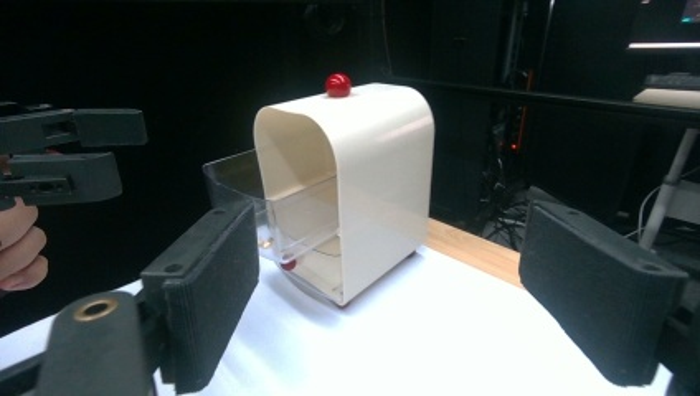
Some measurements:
Can you tell me whether pixel (570, 350) or pixel (426, 218) is closer to the camera?
a) pixel (570, 350)
b) pixel (426, 218)
a

How long would a straight line from pixel (50, 287) to pixel (316, 28) be?
a) 2366 mm
b) 1254 mm
b

What's the camera's distance to pixel (344, 243)?
a) 169 mm
b) 341 mm
c) 687 mm
b

Given 2300 mm, is pixel (316, 28) nearer the camera than that?
a) No
b) Yes
b

